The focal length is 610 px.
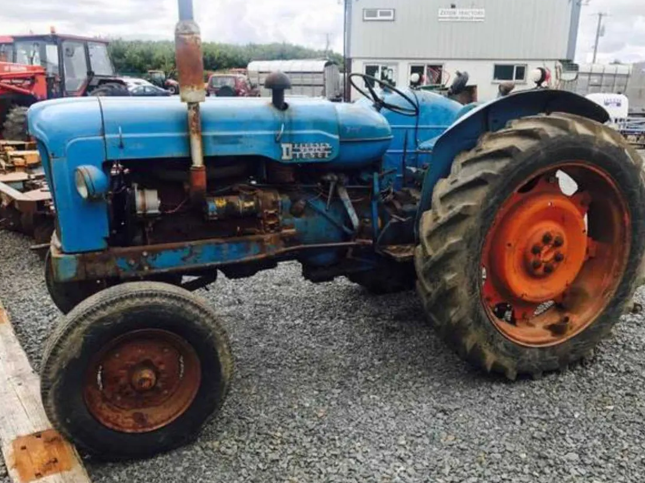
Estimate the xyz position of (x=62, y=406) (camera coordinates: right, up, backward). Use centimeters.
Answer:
(-93, -59, -218)

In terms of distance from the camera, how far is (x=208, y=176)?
2.77 meters

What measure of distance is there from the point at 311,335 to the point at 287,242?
71cm

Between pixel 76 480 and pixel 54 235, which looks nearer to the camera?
pixel 76 480

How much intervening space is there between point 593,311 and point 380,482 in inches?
59.0

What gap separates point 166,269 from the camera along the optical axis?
106 inches

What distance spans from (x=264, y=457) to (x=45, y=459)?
0.80 meters

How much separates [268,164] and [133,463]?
55.8 inches

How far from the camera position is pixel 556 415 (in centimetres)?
261

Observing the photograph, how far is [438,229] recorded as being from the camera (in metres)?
2.59

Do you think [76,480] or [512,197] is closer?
[76,480]

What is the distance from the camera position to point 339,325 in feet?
11.7

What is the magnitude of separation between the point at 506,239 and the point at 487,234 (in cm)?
23

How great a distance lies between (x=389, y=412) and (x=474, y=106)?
6.19 feet

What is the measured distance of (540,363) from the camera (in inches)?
113

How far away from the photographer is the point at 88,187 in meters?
2.38

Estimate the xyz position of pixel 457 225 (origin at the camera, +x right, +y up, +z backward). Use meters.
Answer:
(0.57, 0.07, -2.57)

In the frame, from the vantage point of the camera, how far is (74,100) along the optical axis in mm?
2668

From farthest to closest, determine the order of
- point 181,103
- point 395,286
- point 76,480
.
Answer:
point 395,286, point 181,103, point 76,480

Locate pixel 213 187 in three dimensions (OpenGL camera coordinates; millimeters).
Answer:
(-503, 251, -2823)

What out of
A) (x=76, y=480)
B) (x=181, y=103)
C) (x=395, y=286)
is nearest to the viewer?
(x=76, y=480)

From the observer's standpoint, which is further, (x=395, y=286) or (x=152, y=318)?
(x=395, y=286)

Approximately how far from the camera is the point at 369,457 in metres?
2.33
